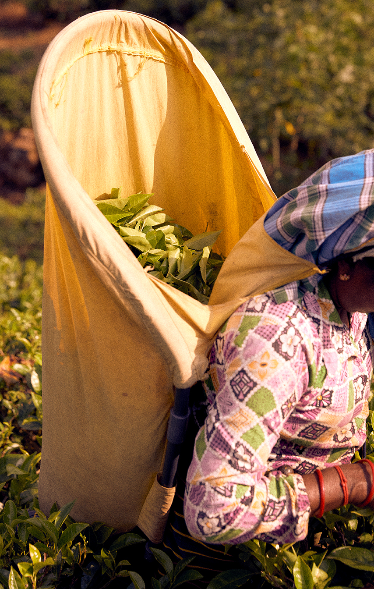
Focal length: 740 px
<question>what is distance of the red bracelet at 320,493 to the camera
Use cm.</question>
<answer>100.2 centimetres from the camera.</answer>
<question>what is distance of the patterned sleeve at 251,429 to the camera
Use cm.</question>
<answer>92.7 centimetres from the camera.</answer>
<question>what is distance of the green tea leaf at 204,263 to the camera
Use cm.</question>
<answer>115.7 centimetres from the camera.</answer>
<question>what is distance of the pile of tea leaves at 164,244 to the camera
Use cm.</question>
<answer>118.7 centimetres from the camera.</answer>
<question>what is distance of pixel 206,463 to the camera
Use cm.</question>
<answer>93.9 centimetres from the camera.</answer>
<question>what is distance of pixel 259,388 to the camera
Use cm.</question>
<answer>92.4 centimetres from the camera.</answer>
